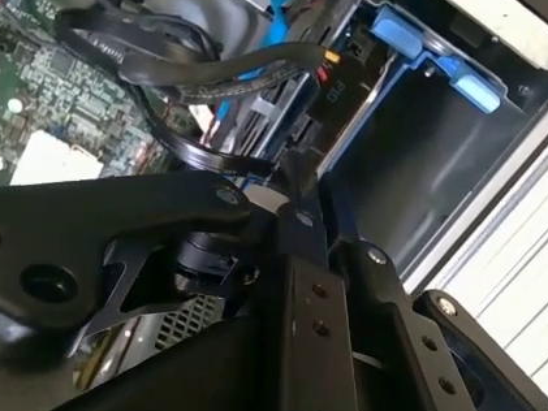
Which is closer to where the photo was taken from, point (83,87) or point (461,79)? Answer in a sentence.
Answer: From the camera's viewpoint, the closer of point (83,87) and point (461,79) is point (461,79).
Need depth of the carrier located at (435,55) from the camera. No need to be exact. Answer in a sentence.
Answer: Relative to the camera, the carrier located at (435,55) sits at a depth of 18 cm.
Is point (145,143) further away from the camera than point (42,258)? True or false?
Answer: true
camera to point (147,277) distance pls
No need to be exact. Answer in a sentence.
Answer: The z-distance from the camera to point (147,277) is 11 cm.
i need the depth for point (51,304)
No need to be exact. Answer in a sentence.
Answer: The depth of point (51,304) is 7 cm.
